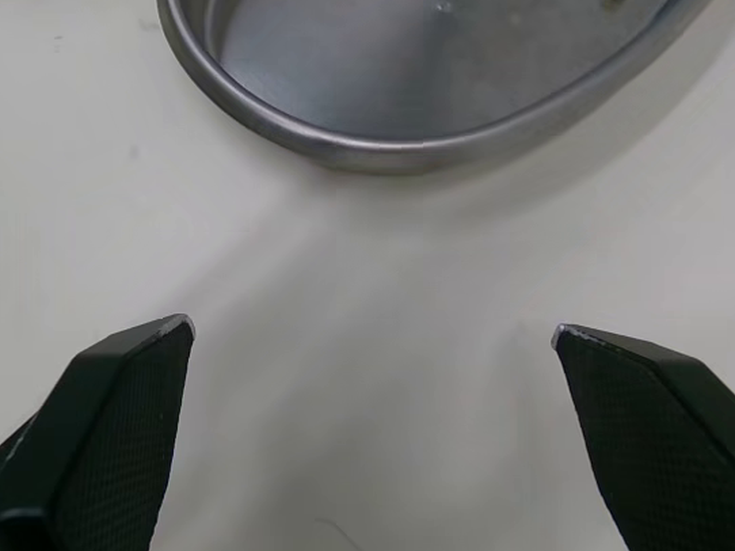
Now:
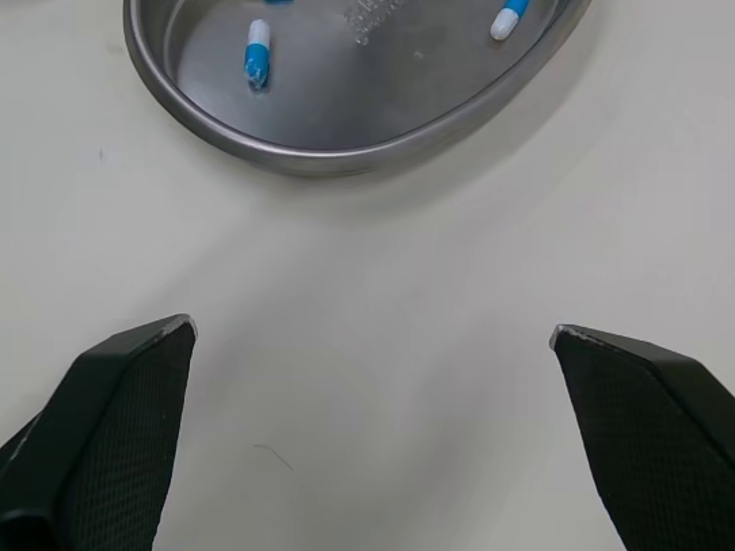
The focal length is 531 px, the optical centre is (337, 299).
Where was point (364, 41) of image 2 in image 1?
[446, 7]
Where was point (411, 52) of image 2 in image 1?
[505, 18]
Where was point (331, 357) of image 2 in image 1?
[402, 403]
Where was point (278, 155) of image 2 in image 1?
[338, 144]
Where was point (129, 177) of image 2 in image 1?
[161, 175]
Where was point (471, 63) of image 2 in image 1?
[582, 28]
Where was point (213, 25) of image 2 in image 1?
out of view
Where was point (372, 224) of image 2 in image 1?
[455, 233]
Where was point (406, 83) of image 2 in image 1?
[498, 56]
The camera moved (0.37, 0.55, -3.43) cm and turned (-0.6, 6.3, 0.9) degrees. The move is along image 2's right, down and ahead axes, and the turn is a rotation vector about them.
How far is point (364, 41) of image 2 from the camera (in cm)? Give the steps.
In image 1: (446, 7)
Lens distortion: small
Corrected for the turn = (446, 7) rotated by (0.6, -6.3, -0.9) degrees = (382, 3)
Parallax in y = 3 − 41 = -38 px
Pixels from centre = 3 − 299 = -296 px
Depth = (focal length × move down − pixels from centre × move ahead) ÷ parallax = (531 × 0.55 − (-296) × (-3.43)) ÷ (-38) = (292.05 − 1015.28) ÷ (-38) = -723.23 ÷ (-38) = 19.0 cm
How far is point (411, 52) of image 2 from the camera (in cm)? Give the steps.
In image 1: (505, 18)
Lens distortion: small
Corrected for the turn = (505, 18) rotated by (0.6, -6.3, -0.9) degrees = (439, 17)
Parallax in y = 17 − 52 = -35 px
Pixels from centre = 17 − 299 = -282 px
Depth = (focal length × move down − pixels from centre × move ahead) ÷ parallax = (531 × 0.55 − (-282) × (-3.43)) ÷ (-35) = (292.05 − 967.26) ÷ (-35) = -675.21 ÷ (-35) = 19.3 cm
